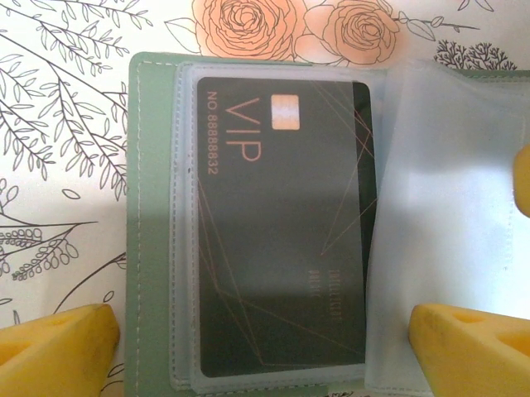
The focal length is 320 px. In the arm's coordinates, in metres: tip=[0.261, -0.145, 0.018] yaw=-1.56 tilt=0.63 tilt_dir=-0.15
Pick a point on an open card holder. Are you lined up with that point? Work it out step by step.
Open card holder: pixel (151, 249)
Going straight down, the gripper lands at: (274, 316)
Offset right in the picture: about -0.036 m
Offset up in the picture: about 0.020 m
Picture right, in the arm's axes = (cos(yaw), sin(yaw)) = (cos(-1.56), sin(-1.56)) = (0.011, -1.000)
Picture up, in the arm's axes = (-sin(yaw), cos(yaw)) = (1.000, 0.011)
Move = offset right * picture right + offset up * picture up = -0.036 * (0.011, -1.000) + 0.020 * (1.000, 0.011) = (0.020, 0.036) m
Target = tip + move = (0.261, -0.145) + (0.020, 0.036) = (0.281, -0.109) m
Distance to move = sqrt(0.020^2 + 0.036^2) = 0.041 m
Lined up (within 0.02 m)? 0.041 >= 0.02, so no
